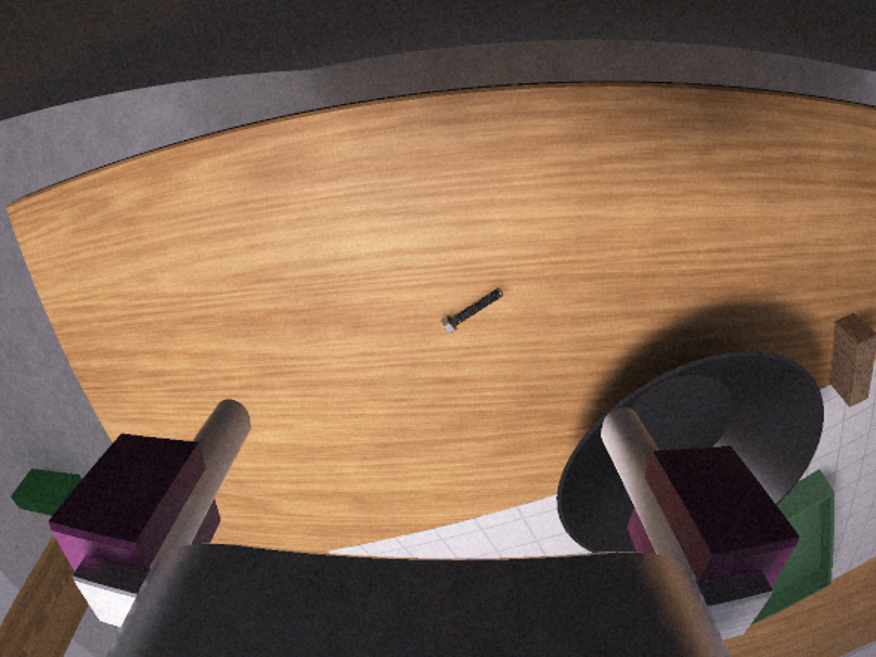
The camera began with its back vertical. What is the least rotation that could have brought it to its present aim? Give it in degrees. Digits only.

60

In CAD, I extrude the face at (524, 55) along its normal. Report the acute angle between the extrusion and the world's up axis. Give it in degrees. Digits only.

0

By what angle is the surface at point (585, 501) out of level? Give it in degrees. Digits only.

47

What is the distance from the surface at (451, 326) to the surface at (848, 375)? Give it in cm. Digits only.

29

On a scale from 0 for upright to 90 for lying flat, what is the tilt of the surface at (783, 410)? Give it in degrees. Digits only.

44

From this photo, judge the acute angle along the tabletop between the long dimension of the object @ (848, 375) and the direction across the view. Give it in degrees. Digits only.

67

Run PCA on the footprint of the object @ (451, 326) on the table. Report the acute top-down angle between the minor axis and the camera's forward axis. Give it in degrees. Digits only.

37

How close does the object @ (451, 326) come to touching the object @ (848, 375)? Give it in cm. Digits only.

24

